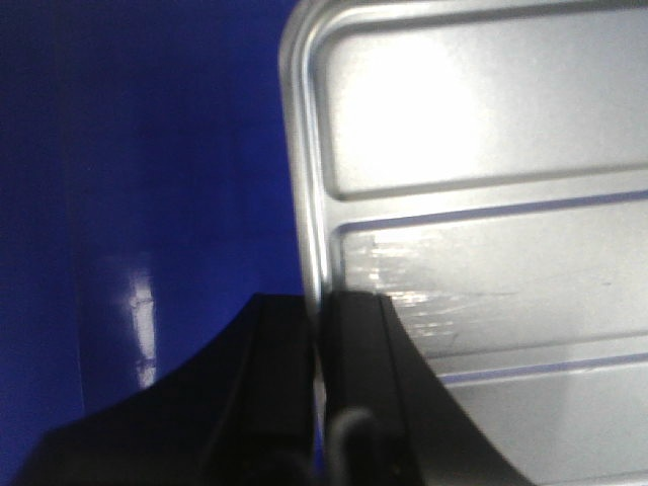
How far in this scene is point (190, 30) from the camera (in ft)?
0.882

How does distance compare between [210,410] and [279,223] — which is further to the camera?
[279,223]

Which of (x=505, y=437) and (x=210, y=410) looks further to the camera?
(x=505, y=437)

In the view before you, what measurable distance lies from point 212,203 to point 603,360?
19.2cm

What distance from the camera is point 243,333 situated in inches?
3.75

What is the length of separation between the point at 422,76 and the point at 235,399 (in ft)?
0.279

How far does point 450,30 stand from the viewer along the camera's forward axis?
119mm

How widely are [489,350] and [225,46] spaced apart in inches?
8.21

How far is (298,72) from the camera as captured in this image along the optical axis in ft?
0.375

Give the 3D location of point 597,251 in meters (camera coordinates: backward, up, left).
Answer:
(-0.133, -0.008, -0.075)

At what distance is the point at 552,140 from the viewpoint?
0.126m

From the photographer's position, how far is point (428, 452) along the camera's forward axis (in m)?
0.064

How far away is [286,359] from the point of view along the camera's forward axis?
90 millimetres

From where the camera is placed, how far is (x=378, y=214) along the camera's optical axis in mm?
125

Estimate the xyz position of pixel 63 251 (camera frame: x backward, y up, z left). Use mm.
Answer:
(-258, -16, 128)

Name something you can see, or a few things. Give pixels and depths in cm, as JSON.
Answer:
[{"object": "silver tray", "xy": [486, 203], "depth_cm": 12.7}]
